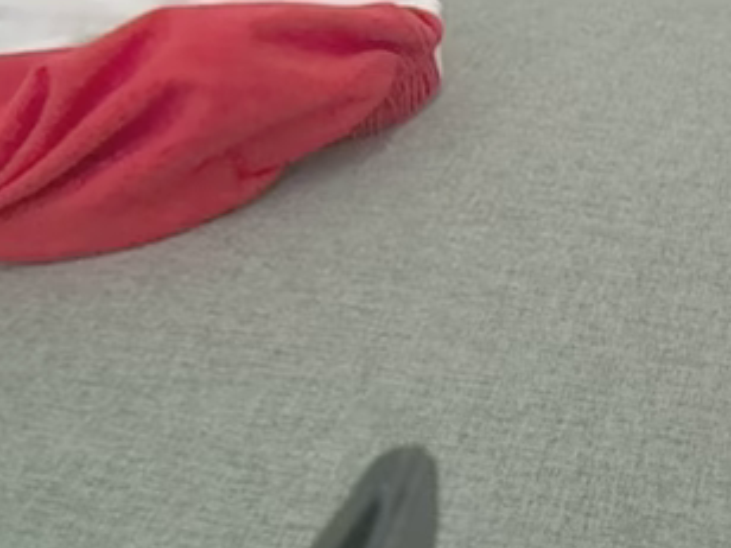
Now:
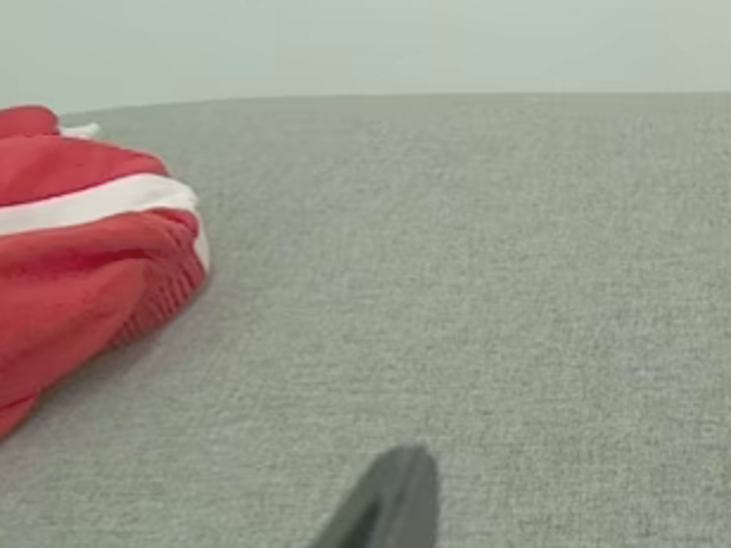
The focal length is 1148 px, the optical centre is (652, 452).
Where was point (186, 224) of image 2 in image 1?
[433, 27]
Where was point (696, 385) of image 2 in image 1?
out of view
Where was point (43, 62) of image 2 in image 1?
out of view
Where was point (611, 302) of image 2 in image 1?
out of view
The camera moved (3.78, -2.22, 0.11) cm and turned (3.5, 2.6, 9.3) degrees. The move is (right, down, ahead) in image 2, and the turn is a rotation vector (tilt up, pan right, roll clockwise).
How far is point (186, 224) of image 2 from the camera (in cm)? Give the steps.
Match in image 1: (433, 27)
Lens distortion: small
Without the rotation = (433, 27) rotated by (-3.5, -2.6, -9.3) degrees = (324, 145)
Parallax in x = 324 - 186 = 138 px
Pixels from centre = 324 - 652 = -328 px
Depth = (focal length · move right - pixels from centre · move ahead) / parallax = (1148 · 3.78 - (-328) · 0.11) / 138 = (4339.44 - (-36.08)) / 138 = 4375.52 / 138 = 31.7 cm
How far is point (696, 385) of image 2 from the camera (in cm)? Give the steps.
Match in image 1: out of view, so can't triangulate
Estimated depth ≈ 27.7 cm
